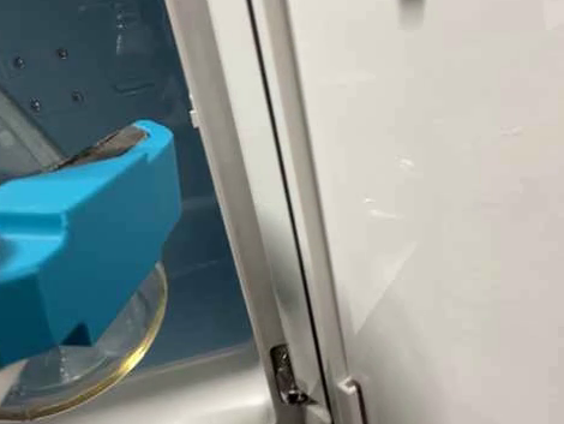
Please determine whether the spot at [225, 209] is closer to the camera than the open door at [481, 193]. Return a boolean.
=> False
Estimate how far from the lens the spot at [202, 420] is.
=> Estimated at 28.1 centimetres.
What's the camera depth reading for the spot at [484, 187]?
=> Estimated at 12.0 centimetres.
How far does the spot at [417, 129] lie from the point of view of this shot?
=> Roughly 13.1 centimetres from the viewpoint.
Based on this photo, what's the distance between the spot at [417, 129] and the open door at [481, 193]?
=> That's roughly 2.3 centimetres.
The spot at [102, 85] — depth?
=> I'd say 38.8 centimetres.
How far is the spot at [331, 309] to the spot at [225, 209]?
=> Roughly 6.3 centimetres in a straight line.
